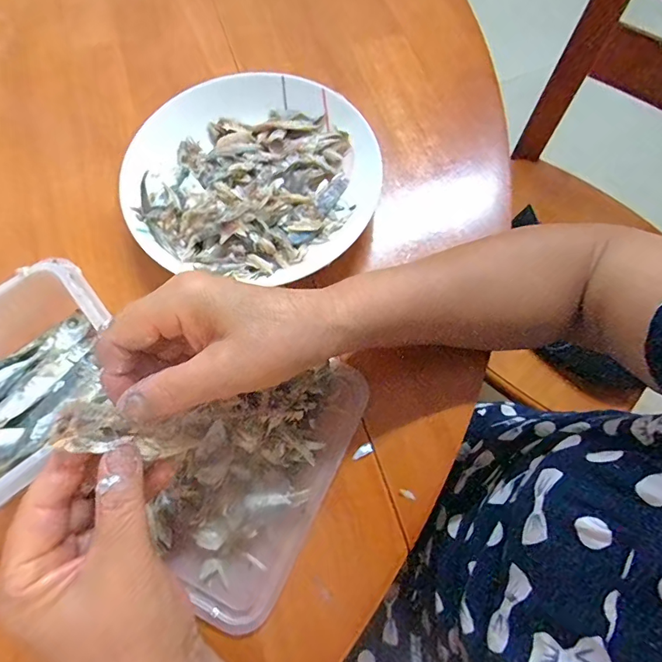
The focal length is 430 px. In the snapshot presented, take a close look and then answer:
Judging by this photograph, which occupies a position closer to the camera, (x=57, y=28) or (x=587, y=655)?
(x=587, y=655)

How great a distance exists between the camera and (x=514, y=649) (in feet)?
0.902

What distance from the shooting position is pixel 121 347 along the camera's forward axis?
214mm

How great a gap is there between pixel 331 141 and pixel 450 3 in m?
0.224

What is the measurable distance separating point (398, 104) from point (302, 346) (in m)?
0.298

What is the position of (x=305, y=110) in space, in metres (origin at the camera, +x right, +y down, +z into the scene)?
(-0.022, -0.195, 0.381)

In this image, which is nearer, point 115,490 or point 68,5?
point 115,490

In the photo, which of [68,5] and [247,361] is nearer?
[247,361]

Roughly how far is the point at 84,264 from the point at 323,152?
0.725 ft

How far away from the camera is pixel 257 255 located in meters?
0.332

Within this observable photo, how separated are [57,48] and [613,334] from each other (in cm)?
56.5

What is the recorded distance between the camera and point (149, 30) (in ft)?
1.426

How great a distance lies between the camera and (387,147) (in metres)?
0.395

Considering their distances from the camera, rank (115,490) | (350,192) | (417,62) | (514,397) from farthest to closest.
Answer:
(514,397) > (417,62) > (350,192) > (115,490)

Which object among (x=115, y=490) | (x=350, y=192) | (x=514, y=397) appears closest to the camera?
(x=115, y=490)

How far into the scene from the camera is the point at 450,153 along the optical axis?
0.391 meters

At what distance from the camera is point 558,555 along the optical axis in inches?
10.43

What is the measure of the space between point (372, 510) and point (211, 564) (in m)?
0.110

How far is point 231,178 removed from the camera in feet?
1.157

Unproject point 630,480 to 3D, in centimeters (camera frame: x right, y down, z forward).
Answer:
(17.1, 8.5, 24.8)

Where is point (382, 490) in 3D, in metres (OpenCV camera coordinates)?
(0.036, 0.111, 0.302)

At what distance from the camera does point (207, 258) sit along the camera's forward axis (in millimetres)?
330

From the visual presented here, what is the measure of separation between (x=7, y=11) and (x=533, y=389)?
793 mm
